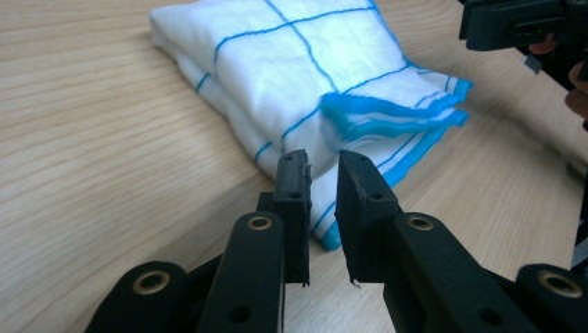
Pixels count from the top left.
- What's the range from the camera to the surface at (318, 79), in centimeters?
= 14.3
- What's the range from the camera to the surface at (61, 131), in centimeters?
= 10.9
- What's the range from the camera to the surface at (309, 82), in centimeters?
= 13.8
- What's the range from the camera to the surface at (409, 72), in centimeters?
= 18.6
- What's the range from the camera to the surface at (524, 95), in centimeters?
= 30.5
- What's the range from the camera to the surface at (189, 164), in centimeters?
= 12.1
